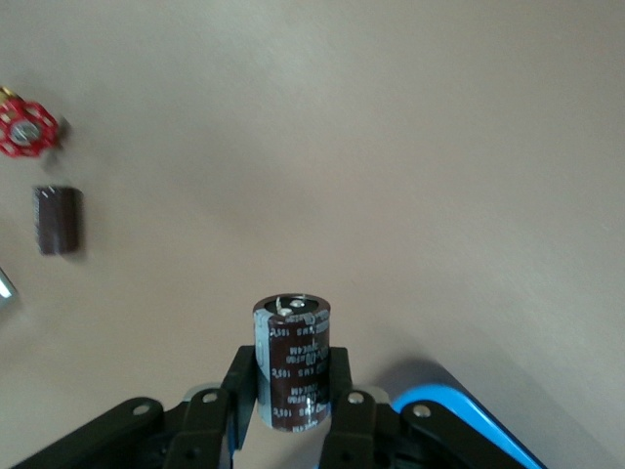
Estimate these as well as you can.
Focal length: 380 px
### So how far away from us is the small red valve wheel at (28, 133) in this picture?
316 millimetres

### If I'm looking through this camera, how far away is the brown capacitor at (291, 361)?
142 millimetres

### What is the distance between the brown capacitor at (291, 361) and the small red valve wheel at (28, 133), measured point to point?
320 millimetres

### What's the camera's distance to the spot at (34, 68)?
338 millimetres

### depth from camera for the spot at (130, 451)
102 millimetres

